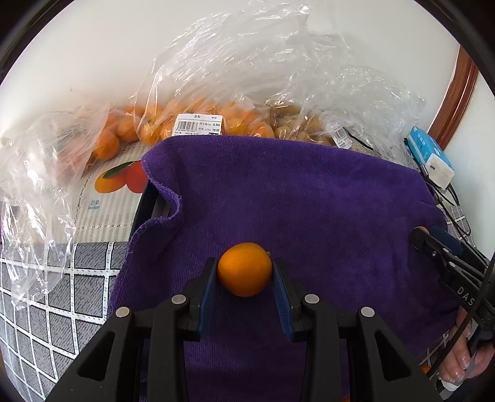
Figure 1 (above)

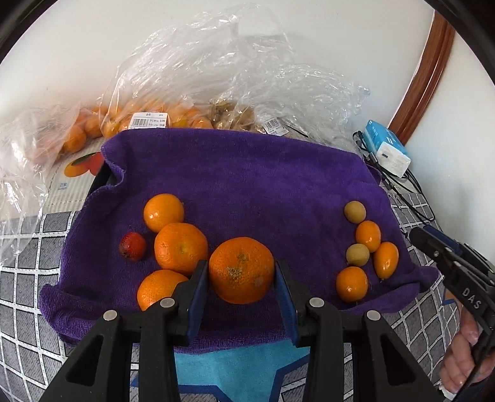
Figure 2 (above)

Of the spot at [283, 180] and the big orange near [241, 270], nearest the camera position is the big orange near [241, 270].
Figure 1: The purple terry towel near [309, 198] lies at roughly 173 millimeters from the camera.
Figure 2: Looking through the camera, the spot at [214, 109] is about 269 millimeters away.
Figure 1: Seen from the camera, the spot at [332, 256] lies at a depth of 142 millimeters.
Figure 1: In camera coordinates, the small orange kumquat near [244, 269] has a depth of 102 millimeters.
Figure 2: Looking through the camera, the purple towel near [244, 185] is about 212 millimeters away.
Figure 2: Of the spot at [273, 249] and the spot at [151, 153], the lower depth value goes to the spot at [273, 249].
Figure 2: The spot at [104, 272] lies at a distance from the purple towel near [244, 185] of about 161 millimeters.
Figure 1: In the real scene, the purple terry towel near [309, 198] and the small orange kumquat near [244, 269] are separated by 104 millimeters, point to point.
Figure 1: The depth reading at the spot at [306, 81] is 204 millimeters.
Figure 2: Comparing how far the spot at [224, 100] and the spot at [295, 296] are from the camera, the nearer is the spot at [295, 296].
